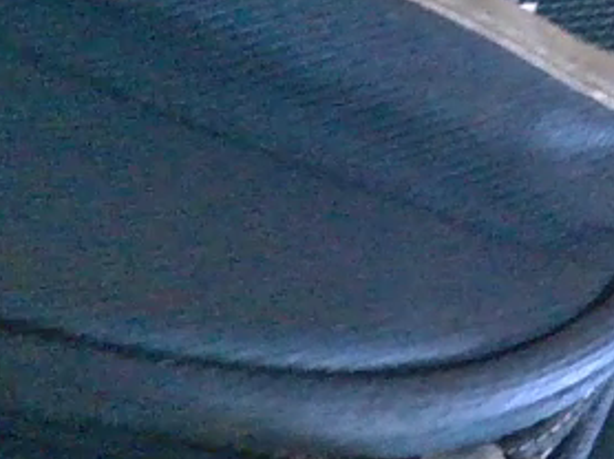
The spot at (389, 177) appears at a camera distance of 89 mm.
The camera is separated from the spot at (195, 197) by 86 mm.
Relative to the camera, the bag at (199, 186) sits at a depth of 87 mm.
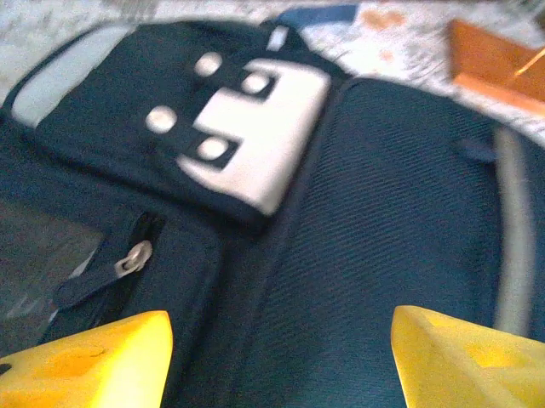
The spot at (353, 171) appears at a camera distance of 168 mm.
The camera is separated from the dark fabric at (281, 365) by 122 mm.
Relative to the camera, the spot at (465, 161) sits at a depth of 187 mm.
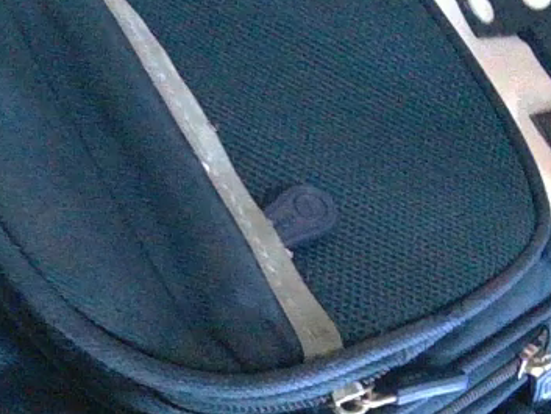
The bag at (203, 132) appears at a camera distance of 140 mm.
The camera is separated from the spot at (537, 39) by 248 mm.
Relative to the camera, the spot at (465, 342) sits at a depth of 166 mm.
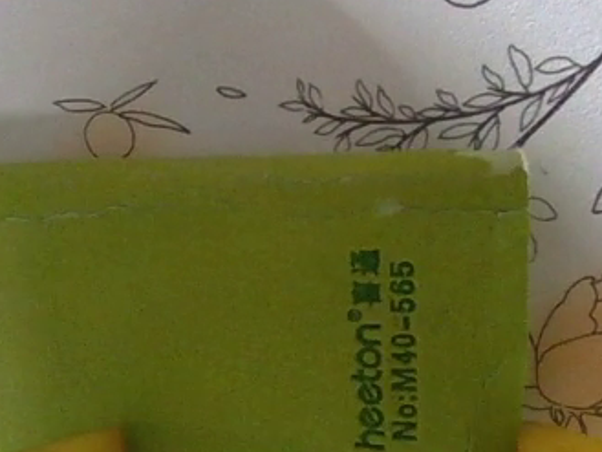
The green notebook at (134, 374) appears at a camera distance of 90 mm.
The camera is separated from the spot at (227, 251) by 84 mm.
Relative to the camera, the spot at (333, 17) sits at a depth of 82 mm.
